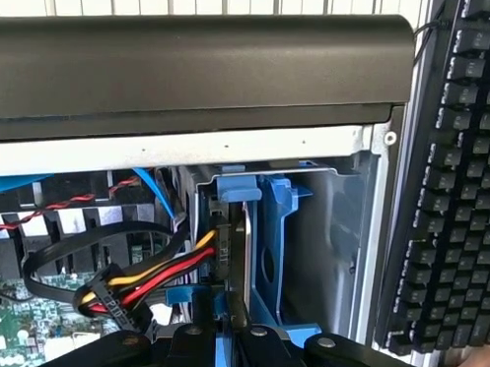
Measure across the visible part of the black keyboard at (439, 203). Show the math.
Physical size ~ 28.9 cm
Edge pixels: (439, 31), (439, 349)
Apparent size = 349 - 31 = 318 px
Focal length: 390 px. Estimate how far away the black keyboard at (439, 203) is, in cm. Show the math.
Depth = focal length * physical size / apparent size = 390 * 28.9 / 318 = 35.4 cm
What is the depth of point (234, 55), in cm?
12.8
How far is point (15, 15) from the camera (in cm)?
26.9
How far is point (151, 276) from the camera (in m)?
0.15
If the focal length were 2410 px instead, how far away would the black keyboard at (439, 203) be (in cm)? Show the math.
Depth = focal length * physical size / apparent size = 2410 * 28.9 / 318 = 219.0 cm
